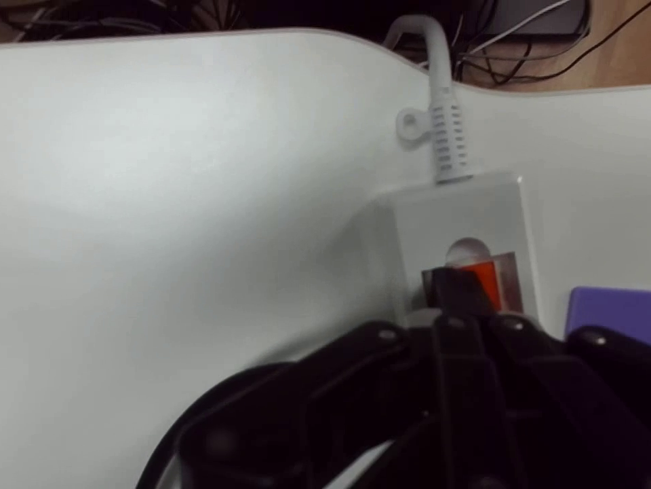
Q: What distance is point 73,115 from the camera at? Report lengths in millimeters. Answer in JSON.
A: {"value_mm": 197}
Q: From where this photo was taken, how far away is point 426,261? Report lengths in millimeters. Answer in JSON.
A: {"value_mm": 172}
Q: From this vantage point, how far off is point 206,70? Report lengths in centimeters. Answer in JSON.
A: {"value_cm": 19.5}
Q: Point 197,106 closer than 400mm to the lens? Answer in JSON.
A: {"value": true}
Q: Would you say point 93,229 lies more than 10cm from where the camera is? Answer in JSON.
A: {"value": true}
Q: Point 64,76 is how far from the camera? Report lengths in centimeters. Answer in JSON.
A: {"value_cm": 19.5}
